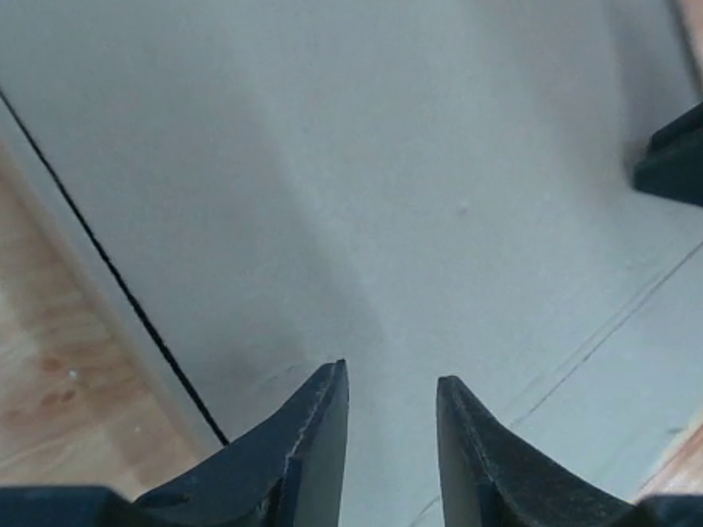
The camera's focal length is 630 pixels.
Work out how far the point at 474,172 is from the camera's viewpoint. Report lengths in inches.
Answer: 8.4
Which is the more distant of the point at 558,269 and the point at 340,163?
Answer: point at 558,269
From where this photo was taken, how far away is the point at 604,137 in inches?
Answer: 9.7
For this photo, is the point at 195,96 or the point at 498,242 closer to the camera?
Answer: point at 195,96
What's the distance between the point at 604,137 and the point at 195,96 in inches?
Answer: 6.3
